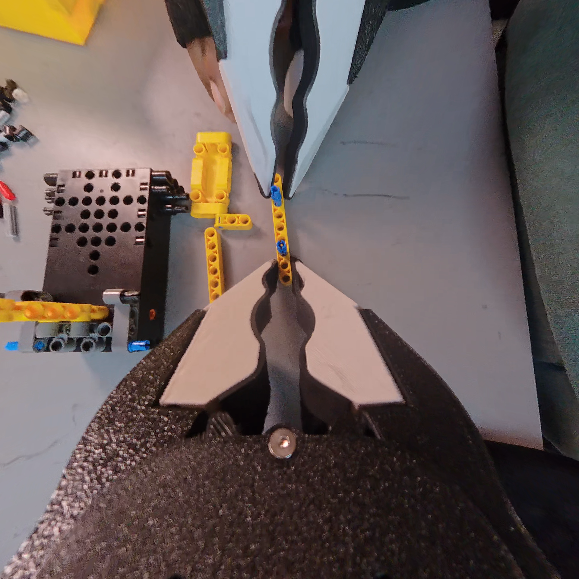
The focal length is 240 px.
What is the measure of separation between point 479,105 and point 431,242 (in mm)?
101

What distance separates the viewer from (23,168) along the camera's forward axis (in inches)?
6.70

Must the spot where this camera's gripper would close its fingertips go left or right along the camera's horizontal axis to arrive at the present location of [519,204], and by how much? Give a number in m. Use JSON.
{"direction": "right", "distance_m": 0.146}

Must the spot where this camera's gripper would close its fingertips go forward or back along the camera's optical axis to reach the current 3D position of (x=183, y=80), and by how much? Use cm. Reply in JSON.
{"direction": "forward", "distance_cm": 2.1}

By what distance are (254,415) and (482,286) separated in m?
0.158

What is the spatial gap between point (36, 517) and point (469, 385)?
265 mm

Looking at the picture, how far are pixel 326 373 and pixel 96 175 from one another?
168mm

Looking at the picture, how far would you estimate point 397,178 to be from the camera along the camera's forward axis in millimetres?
159

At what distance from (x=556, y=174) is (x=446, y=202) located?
0.048m

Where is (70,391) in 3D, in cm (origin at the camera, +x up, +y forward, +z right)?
(-6.3, 15.0, -13.6)

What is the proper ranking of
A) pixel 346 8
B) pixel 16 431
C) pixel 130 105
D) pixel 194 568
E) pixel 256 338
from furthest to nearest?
pixel 130 105
pixel 16 431
pixel 346 8
pixel 256 338
pixel 194 568

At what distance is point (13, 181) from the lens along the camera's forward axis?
0.169 meters

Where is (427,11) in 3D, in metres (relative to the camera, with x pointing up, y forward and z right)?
(0.197, 0.172, 0.098)

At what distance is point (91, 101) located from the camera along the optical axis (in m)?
0.175

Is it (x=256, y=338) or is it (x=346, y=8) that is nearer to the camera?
(x=256, y=338)

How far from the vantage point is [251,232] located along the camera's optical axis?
15.9cm

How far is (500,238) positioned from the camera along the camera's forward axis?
15.1cm

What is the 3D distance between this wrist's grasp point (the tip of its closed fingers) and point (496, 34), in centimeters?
22.7

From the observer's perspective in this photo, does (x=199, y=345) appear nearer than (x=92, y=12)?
Yes

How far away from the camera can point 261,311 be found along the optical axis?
3.93 inches

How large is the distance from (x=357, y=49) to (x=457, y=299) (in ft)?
0.472

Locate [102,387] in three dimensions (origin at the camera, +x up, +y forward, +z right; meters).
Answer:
(-0.060, 0.150, -0.116)

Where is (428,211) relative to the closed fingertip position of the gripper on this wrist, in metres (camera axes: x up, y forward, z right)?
(0.035, 0.003, 0.089)

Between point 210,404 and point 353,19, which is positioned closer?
point 210,404

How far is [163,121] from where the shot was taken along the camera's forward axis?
171 millimetres

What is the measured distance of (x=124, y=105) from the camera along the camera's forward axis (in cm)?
17.4

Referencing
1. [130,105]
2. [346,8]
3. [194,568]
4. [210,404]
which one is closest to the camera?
[194,568]
